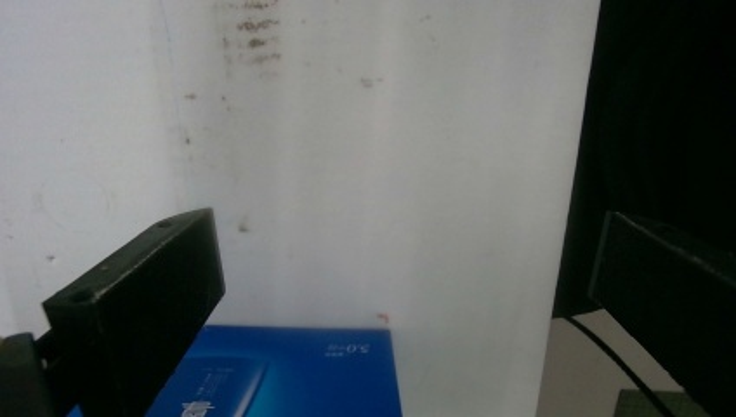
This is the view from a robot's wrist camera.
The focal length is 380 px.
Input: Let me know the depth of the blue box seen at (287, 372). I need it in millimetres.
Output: 259 mm.
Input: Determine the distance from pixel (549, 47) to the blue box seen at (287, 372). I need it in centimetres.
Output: 29.4 cm.
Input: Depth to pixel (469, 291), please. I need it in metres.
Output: 0.313 m.
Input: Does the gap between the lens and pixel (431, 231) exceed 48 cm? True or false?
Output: False.
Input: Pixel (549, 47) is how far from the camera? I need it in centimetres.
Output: 26.7 cm.
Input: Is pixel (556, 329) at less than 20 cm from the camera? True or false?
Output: False.
